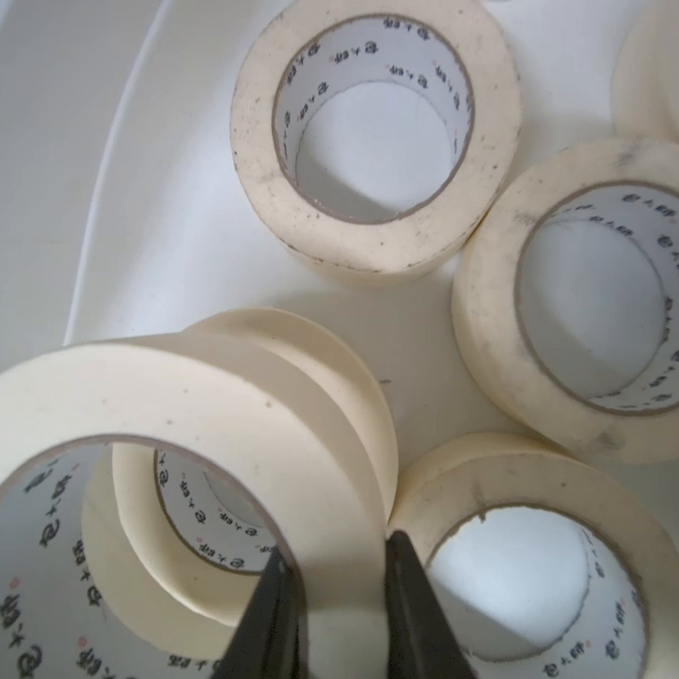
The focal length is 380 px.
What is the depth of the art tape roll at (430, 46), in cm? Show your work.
Physical span ~ 11.3 cm
Edge pixels: (231, 142), (517, 142)
Apparent span = 517 - 231 = 286 px
Depth = focal length * physical span / apparent span = 380 * 11.3 / 286 = 15.0 cm
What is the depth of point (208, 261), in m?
0.192
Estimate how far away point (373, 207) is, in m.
0.185
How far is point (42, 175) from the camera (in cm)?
13.9
